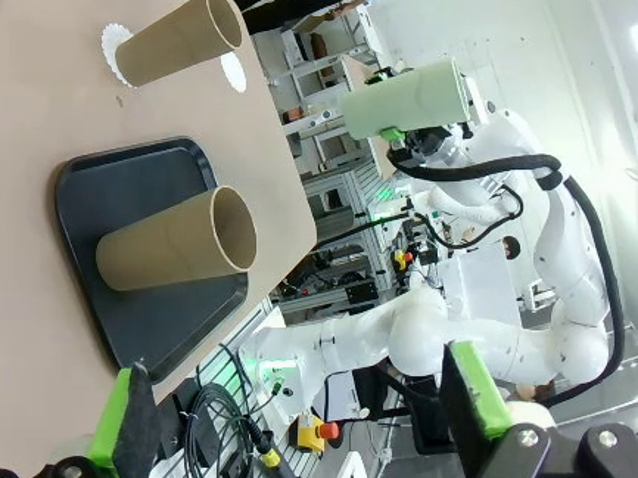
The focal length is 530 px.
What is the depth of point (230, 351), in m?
1.036
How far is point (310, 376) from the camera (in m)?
1.085
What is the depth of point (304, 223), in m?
1.163
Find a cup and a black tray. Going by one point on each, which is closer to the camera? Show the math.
Cup: pixel (204, 238), depth ≈ 48.6 cm
Black tray: pixel (105, 191), depth ≈ 60.1 cm
Depths: 48.6 < 60.1
Closer: cup
